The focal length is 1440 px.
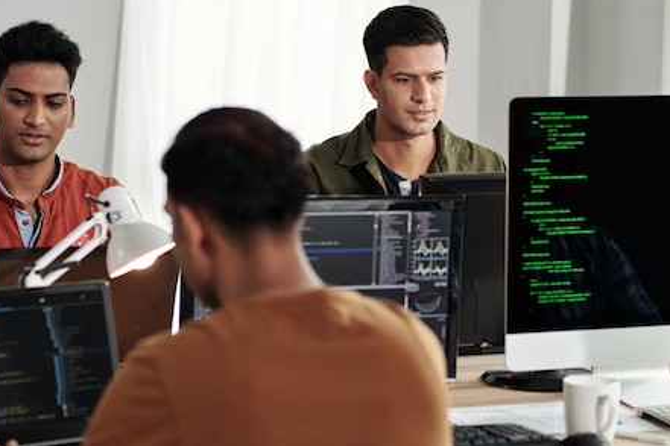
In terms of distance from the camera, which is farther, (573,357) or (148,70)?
(148,70)

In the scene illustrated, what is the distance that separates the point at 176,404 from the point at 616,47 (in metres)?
3.37

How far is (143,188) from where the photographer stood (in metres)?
5.43

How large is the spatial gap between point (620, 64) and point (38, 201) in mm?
2206

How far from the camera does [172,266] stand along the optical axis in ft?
8.46

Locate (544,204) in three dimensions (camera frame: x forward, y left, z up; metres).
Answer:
(2.51, -0.37, 0.03)

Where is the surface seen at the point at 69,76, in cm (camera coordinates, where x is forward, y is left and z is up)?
(310, 57, 32)

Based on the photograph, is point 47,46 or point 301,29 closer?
point 47,46

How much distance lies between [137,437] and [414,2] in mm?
4092

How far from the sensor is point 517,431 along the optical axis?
2.34m

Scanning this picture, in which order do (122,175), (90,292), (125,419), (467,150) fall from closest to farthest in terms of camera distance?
(125,419)
(90,292)
(467,150)
(122,175)

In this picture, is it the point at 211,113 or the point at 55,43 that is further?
the point at 55,43

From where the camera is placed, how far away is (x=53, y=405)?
2.21 metres

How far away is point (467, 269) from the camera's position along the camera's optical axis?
109 inches

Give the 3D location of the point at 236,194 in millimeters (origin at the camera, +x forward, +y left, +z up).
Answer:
(1540, 106, 30)

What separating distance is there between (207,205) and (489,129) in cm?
357

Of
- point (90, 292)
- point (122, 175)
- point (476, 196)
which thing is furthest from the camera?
point (122, 175)

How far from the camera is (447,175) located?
276cm

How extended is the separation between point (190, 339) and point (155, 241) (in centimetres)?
86

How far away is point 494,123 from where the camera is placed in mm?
5012

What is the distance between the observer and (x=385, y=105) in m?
3.42

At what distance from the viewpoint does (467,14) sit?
16.9 feet

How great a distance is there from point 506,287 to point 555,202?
173mm
